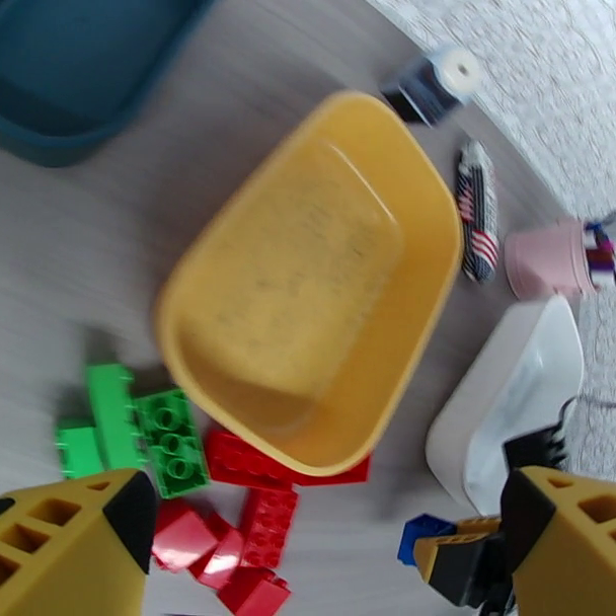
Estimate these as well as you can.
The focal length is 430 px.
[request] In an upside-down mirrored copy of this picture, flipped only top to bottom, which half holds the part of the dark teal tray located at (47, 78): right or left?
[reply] left
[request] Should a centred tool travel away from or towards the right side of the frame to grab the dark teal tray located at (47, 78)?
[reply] away from
